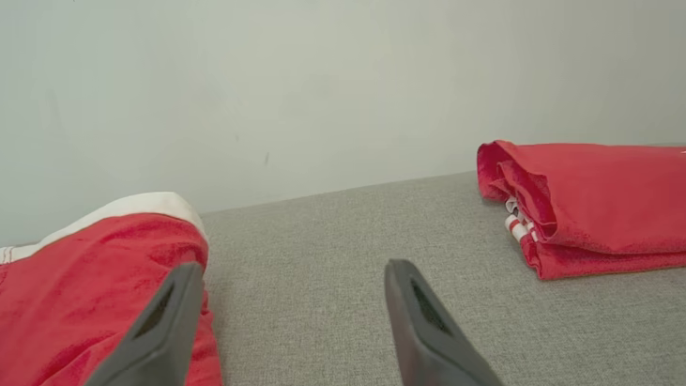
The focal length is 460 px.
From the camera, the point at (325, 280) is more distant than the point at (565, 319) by 6.3 centimeters.
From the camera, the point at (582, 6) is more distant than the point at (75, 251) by 33.6 centimeters.
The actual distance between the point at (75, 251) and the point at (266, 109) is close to 41.2 centimeters.
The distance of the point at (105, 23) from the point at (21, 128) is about 20.4 centimeters.
